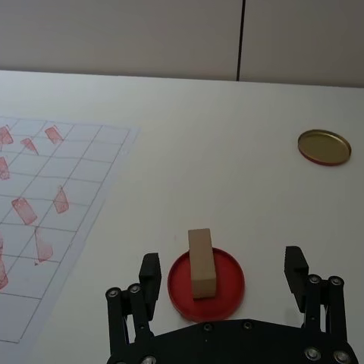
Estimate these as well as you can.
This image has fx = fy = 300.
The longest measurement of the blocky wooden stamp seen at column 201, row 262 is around 5.4 centimetres.
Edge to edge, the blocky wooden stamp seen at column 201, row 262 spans 1.8 centimetres.
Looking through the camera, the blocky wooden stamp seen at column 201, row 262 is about 22.7 centimetres away.
